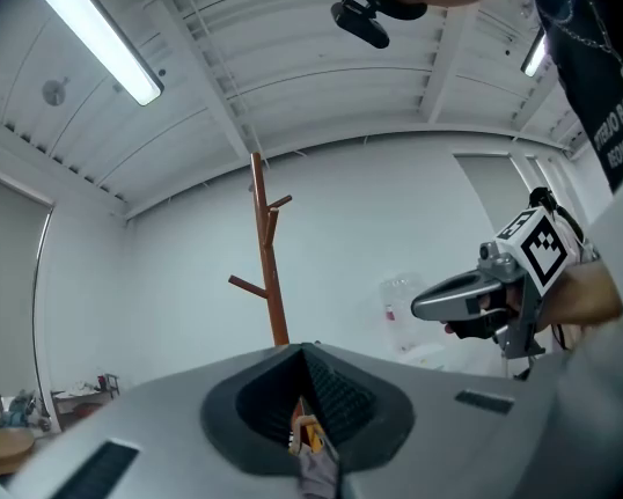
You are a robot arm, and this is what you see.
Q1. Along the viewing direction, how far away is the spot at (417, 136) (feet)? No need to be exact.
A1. It's 6 feet away.

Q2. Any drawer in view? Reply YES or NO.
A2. NO

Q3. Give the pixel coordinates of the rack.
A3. (266, 268)

